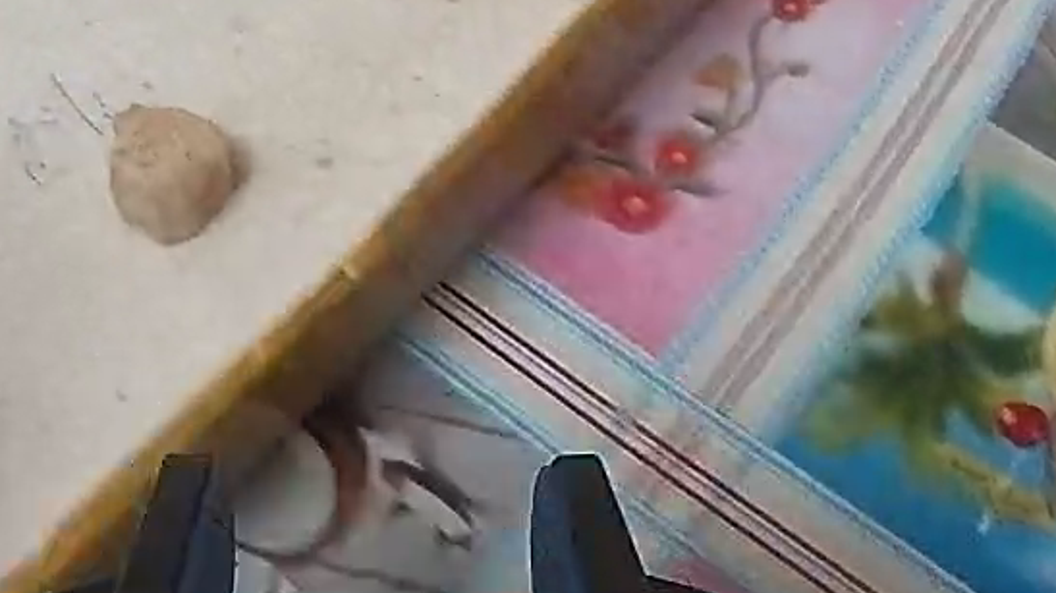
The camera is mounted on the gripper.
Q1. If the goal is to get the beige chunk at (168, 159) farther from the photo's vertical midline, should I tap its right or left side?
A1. Right

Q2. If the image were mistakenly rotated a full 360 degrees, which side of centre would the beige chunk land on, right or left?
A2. Left

